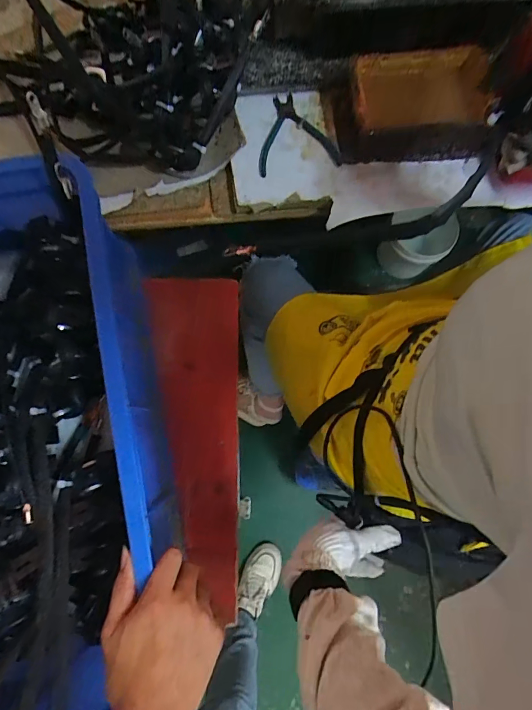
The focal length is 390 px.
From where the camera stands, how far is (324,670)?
30.4cm

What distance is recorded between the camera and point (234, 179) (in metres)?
0.61

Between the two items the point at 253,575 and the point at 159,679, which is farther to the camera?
the point at 253,575

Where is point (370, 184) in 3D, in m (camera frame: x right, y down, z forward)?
(0.172, -0.279, 0.632)

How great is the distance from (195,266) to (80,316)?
0.777 feet

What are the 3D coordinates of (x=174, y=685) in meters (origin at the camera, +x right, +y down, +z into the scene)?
(-0.076, 0.275, 0.321)

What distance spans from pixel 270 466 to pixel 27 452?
2.836 ft

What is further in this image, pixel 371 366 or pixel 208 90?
pixel 208 90

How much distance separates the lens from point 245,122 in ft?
2.04

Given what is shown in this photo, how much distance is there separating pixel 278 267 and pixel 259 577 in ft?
3.16

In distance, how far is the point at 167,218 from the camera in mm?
615

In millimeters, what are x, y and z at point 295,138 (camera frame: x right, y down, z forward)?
(48, -355, 632)

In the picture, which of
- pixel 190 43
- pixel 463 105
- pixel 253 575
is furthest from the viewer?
pixel 253 575

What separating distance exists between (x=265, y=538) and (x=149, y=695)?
97.4 centimetres

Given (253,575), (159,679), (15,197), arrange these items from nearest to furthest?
(159,679)
(15,197)
(253,575)

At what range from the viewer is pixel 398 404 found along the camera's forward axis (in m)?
0.40

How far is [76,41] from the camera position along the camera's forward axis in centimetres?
62.1

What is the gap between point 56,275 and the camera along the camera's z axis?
1.773 ft

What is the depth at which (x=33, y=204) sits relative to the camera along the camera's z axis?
0.48 metres

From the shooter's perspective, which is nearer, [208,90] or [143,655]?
[143,655]

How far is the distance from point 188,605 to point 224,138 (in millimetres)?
631

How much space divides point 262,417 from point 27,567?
2.190 feet

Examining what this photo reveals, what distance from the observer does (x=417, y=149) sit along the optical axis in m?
0.61
